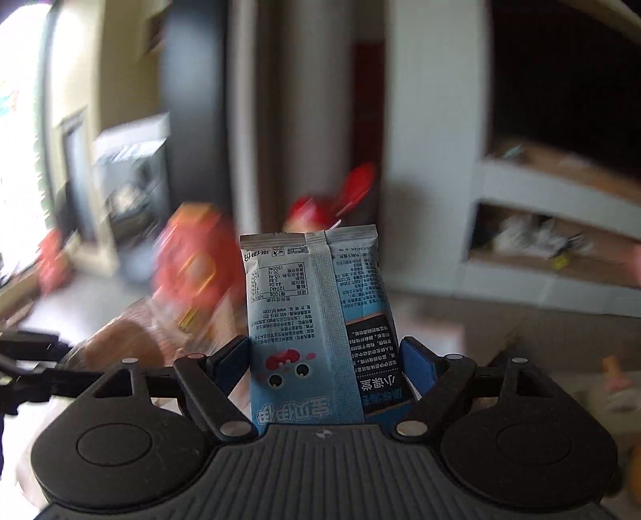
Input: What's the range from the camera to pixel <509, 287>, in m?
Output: 1.468 meters
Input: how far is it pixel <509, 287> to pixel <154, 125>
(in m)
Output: 2.051 meters
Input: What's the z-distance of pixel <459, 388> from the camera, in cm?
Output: 7.1 centimeters
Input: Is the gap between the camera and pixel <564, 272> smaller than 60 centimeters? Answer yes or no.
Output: no
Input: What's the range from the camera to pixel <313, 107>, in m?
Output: 1.173 meters
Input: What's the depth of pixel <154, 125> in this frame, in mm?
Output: 1121 millimeters
